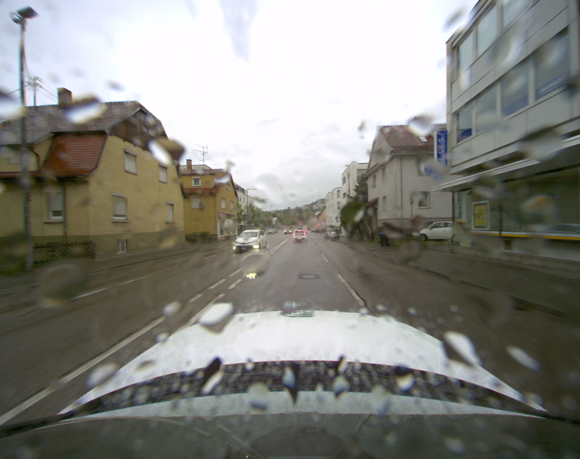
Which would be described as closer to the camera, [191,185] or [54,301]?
[54,301]

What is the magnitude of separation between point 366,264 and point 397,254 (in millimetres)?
3847

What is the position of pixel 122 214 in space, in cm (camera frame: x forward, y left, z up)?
(1385, 1096, 86)

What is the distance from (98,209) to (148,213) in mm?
3851

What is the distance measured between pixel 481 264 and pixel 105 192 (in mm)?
18711

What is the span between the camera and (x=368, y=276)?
7016mm

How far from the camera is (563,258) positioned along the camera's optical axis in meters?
6.80

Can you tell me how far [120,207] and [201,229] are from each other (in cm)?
1529

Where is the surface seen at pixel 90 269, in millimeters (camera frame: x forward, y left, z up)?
(9223, 8662, -1733)

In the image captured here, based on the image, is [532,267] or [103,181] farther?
[103,181]

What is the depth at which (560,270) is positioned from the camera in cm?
644

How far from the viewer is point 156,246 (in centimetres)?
1676

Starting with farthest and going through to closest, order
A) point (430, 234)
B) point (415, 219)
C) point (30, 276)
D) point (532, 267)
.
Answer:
point (415, 219) → point (430, 234) → point (30, 276) → point (532, 267)

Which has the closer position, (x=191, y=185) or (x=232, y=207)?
(x=191, y=185)

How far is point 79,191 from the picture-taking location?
457 inches

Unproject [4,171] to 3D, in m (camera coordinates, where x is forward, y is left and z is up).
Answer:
(11.86, 15.80, 3.07)

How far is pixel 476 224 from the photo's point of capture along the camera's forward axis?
10.1 m

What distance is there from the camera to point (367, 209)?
1035 inches

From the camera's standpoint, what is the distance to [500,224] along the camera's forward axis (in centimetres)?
949

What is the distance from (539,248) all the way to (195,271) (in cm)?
1237

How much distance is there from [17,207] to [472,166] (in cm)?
2360

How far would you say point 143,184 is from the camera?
15.5 metres

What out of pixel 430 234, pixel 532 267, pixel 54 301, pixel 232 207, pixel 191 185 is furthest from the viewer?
pixel 232 207
